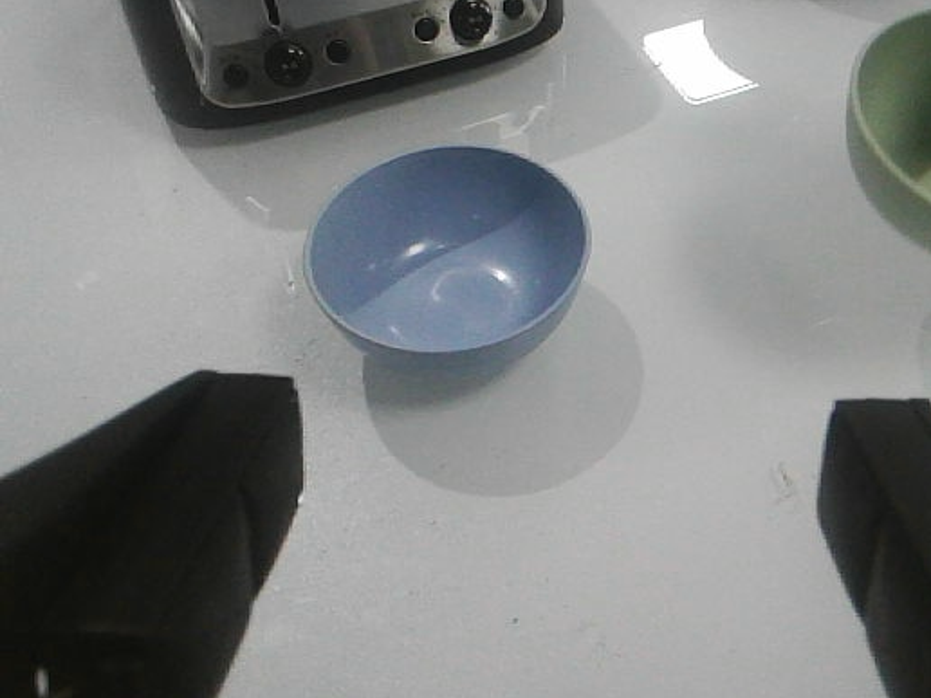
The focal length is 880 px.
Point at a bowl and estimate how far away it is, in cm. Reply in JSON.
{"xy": [446, 257], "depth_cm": 47.8}
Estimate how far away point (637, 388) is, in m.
0.431
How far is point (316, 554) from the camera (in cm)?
37.5
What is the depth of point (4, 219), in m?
0.509
